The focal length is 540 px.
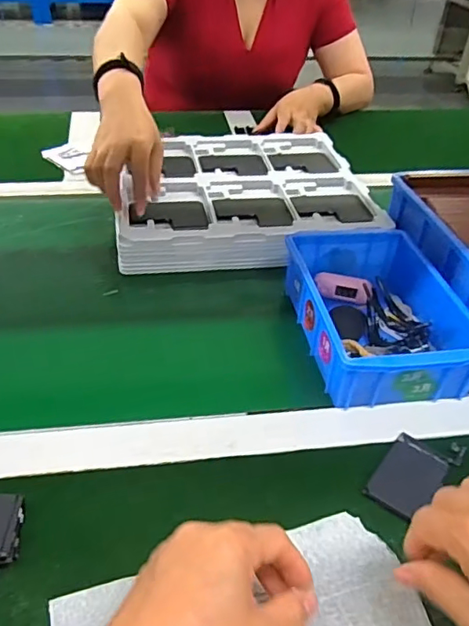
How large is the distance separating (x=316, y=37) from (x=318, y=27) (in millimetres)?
19

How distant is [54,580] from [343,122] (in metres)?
0.95

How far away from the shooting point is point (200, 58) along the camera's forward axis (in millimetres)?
961

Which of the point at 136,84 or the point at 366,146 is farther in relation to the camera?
the point at 366,146

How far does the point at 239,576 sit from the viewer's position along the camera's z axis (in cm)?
26.4

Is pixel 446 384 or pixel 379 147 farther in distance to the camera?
pixel 379 147

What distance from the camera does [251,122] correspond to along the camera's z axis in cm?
96.9

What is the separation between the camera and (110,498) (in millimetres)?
379

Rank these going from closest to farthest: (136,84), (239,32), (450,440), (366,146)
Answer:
(450,440) → (136,84) → (239,32) → (366,146)

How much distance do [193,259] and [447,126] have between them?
724mm

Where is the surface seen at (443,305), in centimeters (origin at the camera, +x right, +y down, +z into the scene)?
(19.4, -0.7, 51.2)

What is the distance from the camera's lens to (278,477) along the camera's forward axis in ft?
1.32

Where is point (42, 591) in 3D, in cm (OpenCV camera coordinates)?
(-11.9, 17.2, 32.7)

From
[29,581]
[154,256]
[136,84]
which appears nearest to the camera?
[29,581]

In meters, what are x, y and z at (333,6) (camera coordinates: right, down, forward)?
(0.182, -0.566, 1.020)

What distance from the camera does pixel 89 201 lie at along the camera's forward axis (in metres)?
0.69

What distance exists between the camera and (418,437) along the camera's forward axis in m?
0.44

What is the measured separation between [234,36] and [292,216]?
0.50m

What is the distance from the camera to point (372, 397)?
0.45 metres

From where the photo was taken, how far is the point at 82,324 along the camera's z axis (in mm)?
573

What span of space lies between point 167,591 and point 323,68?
106.2 cm

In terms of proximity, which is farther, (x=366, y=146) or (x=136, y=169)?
(x=366, y=146)

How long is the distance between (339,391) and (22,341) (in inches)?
12.51
